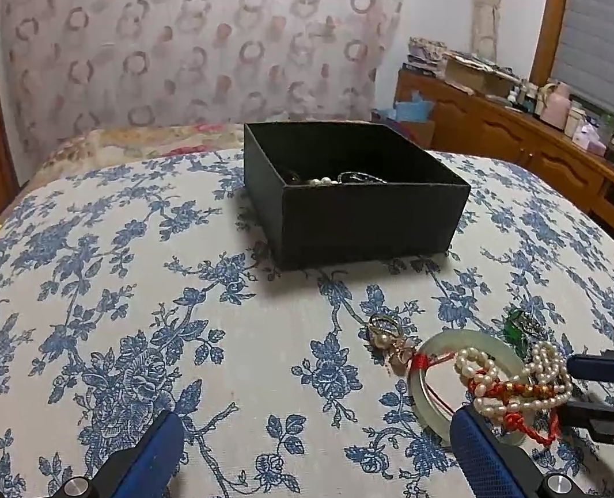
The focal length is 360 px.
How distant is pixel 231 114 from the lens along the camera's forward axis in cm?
199.0

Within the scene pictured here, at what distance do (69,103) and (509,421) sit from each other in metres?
2.25

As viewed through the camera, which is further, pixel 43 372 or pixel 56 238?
pixel 56 238

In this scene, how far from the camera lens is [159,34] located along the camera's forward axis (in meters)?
1.57

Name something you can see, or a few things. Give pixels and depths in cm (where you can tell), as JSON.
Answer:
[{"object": "white pearl strand", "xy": [515, 378]}, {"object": "patterned curtain", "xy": [204, 33], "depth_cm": 165.6}, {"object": "gold ring charm", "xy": [385, 329]}, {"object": "wooden sideboard", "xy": [549, 154], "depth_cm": 121.3}, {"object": "pale jade bangle", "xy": [420, 391]}, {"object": "black open box", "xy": [353, 194], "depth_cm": 19.3}]

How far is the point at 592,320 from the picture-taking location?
0.680 ft

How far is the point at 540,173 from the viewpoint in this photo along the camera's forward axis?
50.00 inches

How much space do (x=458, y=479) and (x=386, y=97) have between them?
2432 mm

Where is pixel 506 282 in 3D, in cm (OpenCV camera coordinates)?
(14.6, 1.9, 23.1)

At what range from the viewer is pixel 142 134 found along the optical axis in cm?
122.2

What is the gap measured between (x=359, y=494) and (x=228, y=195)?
24.3cm

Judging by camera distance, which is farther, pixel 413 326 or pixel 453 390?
pixel 413 326

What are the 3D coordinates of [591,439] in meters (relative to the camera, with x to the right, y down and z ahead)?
(0.158, 0.096, 0.126)

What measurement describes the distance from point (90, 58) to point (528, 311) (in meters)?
2.17

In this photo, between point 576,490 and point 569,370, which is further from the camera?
point 569,370

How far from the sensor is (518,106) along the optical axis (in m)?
1.54

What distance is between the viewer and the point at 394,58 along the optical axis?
2.07 metres

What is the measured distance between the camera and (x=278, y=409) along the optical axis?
0.14 meters
